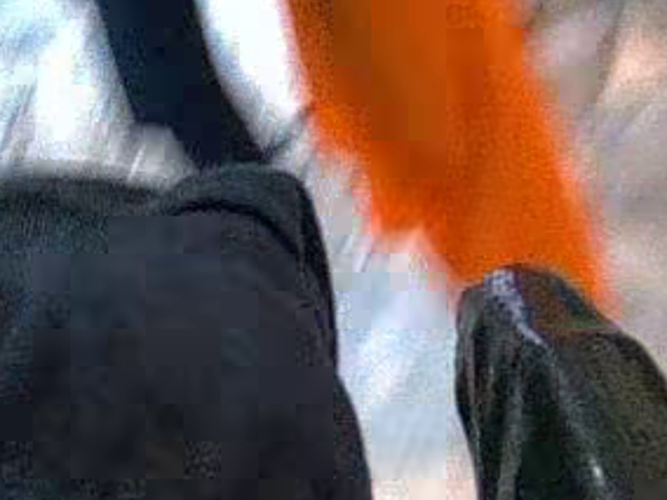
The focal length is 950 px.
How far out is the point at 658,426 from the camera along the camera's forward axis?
0.219 feet

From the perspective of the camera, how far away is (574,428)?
0.07 m

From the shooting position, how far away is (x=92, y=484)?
3.00 inches

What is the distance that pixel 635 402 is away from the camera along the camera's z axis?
0.07m

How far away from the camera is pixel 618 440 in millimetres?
66

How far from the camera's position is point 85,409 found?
3.23 inches

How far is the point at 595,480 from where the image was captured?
2.52 inches
